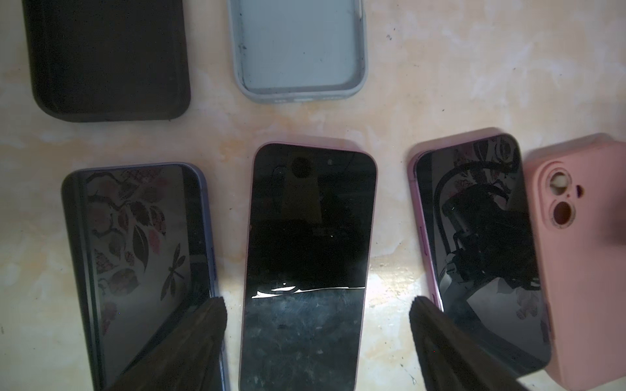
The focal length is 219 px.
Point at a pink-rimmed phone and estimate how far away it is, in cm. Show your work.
Pixel: (310, 257)
Endpoints: (246, 265), (368, 275)
Apparent size = sqrt((368 - 246)^2 + (275 - 265)^2) = 122 px
Real size ≈ 7.2 cm
Depth = focal length * real size / apparent size = 219 * 7.2 / 122 = 12.9 cm
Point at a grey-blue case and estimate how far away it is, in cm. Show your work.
Pixel: (297, 51)
Endpoints: (232, 51), (366, 47)
Apparent size = sqrt((366 - 232)^2 + (51 - 47)^2) = 134 px
Real size ≈ 7.8 cm
Depth = focal length * real size / apparent size = 219 * 7.8 / 134 = 12.7 cm
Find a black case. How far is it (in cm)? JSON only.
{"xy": [108, 57], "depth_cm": 11.6}
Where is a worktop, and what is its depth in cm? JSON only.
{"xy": [474, 85], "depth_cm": 13.9}
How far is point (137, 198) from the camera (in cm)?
11.7
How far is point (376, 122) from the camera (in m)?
0.135
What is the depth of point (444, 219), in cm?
13.6
